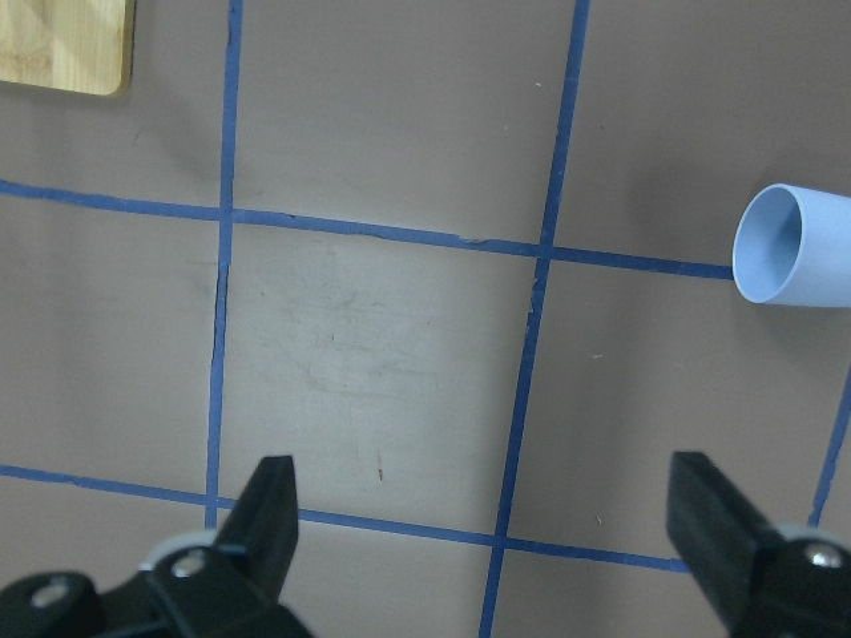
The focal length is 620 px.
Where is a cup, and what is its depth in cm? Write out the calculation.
Location: (773, 271)
Endpoints: (791, 186), (791, 305)
Size in pixels = 305 - 186 = 119 px
Actual size: about 7.5 cm
Depth = focal length * actual size / size in pixels = 620 * 7.5 / 119 = 39.1 cm
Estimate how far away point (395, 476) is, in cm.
49.8
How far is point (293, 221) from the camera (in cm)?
46.2
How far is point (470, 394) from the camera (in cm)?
48.0
